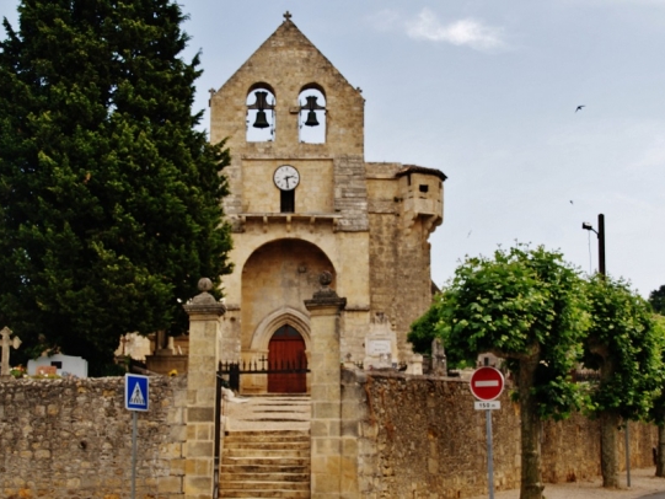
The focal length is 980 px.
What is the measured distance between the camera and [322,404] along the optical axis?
636 inches

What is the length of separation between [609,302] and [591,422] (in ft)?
23.5

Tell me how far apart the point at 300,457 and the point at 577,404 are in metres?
6.68

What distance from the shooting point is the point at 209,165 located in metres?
24.3

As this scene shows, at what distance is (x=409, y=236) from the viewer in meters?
35.2

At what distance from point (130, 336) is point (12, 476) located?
13.3 meters

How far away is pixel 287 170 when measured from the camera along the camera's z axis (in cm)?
3441

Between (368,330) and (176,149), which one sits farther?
(368,330)

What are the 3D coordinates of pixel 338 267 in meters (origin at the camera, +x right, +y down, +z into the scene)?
(0.21, 0.61, 33.39)

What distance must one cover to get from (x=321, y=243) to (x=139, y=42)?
1191cm

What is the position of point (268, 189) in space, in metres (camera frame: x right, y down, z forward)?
(-2.24, -2.09, 34.39)

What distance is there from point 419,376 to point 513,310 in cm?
217

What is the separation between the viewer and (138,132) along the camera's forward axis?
22.8 metres

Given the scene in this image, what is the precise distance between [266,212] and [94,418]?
18.1 metres

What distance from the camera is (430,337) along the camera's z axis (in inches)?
1337

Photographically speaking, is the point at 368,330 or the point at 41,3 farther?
the point at 368,330

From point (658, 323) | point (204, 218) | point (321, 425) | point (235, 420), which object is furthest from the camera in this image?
point (658, 323)

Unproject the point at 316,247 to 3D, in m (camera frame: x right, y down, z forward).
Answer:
(-0.56, -0.06, 34.09)

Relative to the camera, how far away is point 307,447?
17.8 metres

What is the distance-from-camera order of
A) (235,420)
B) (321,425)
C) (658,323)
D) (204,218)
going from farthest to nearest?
(658,323) → (204,218) → (235,420) → (321,425)

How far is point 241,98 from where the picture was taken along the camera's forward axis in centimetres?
3461

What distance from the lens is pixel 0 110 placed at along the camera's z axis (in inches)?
901
